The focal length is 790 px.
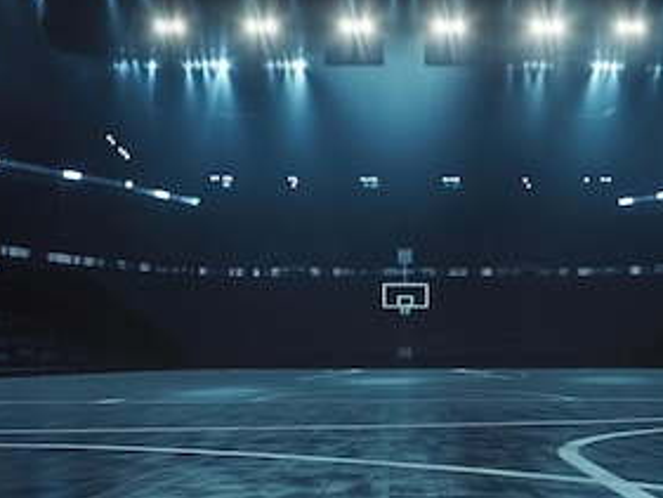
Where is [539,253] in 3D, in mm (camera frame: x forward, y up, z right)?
(35207, -216, 9546)

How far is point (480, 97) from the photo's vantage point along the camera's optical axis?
86.8ft

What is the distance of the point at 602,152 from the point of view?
29.9 metres

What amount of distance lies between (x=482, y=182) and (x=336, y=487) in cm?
2920

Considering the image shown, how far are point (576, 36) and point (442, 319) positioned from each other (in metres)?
17.0

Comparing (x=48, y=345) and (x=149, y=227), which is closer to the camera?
(x=48, y=345)

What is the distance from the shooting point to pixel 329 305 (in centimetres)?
3562

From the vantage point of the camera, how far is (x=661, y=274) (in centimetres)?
3382

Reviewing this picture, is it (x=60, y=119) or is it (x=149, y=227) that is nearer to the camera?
(x=60, y=119)

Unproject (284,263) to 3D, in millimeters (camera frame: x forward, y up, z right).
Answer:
(35990, -643, -2041)

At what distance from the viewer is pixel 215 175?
1291 inches

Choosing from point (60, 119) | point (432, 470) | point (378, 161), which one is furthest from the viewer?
point (378, 161)

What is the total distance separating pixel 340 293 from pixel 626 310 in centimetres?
1275

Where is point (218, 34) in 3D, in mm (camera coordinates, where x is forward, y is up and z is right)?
(21832, 5842, -3014)

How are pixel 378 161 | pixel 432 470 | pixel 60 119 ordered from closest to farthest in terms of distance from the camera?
pixel 432 470, pixel 60 119, pixel 378 161

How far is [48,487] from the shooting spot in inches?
179

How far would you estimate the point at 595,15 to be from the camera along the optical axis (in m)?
19.6

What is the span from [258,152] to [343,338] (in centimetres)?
903

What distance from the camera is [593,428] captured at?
7.29m

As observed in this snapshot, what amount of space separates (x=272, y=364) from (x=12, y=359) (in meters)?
10.8

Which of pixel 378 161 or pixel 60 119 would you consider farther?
pixel 378 161

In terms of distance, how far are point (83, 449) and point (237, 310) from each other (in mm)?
29285

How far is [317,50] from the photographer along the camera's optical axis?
22593 mm
